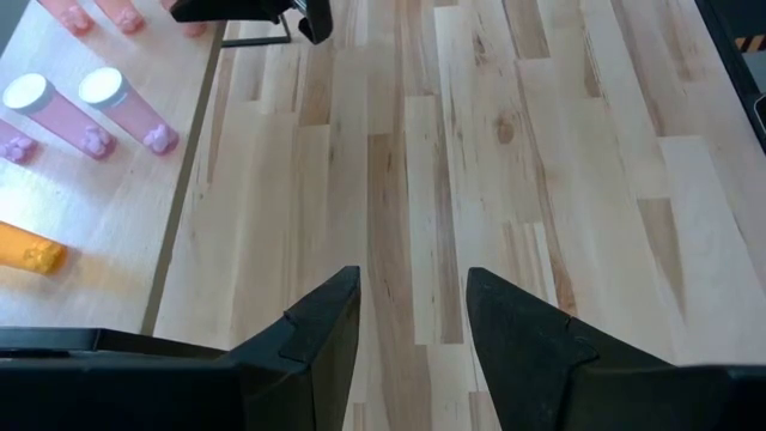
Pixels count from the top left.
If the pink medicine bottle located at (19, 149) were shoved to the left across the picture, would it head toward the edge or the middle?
the edge

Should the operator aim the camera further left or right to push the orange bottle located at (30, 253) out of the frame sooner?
right

